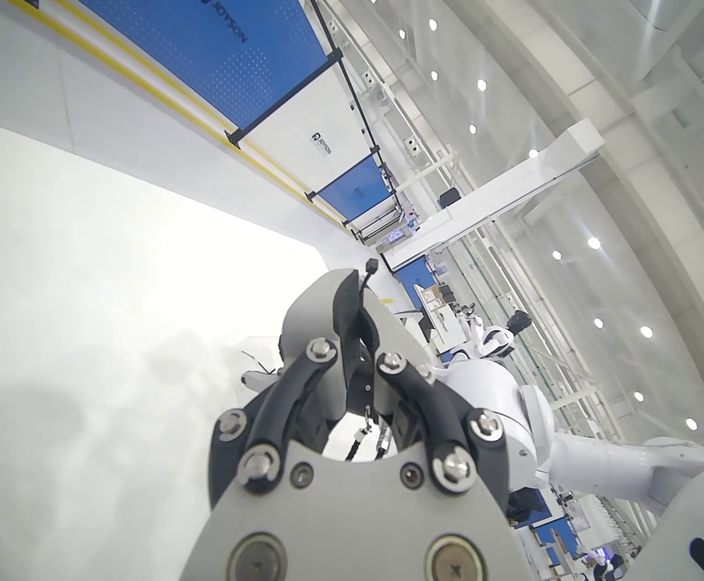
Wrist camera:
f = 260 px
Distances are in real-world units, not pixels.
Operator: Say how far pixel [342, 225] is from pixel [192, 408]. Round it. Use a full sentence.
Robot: Between pixel [342, 225] and pixel [192, 408], the distance is 4.5 m.
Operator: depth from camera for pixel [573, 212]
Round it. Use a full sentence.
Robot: The distance between the lens and pixel [573, 212] is 4.1 m.
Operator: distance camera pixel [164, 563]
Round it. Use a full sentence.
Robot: The distance between the lens and pixel [164, 563] is 0.2 m.
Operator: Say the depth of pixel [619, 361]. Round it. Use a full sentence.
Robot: From the viewpoint of this photo, pixel [619, 361] is 4.4 m away.
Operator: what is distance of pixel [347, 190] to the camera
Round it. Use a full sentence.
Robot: The photo places pixel [347, 190] at a depth of 3.8 m.
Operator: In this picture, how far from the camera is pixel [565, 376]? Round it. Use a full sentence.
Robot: Seen from the camera, pixel [565, 376] lies at a depth of 5.0 m.
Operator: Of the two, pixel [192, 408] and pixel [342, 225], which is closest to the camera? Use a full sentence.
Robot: Looking at pixel [192, 408] and pixel [342, 225], what sits nearer the lens is pixel [192, 408].
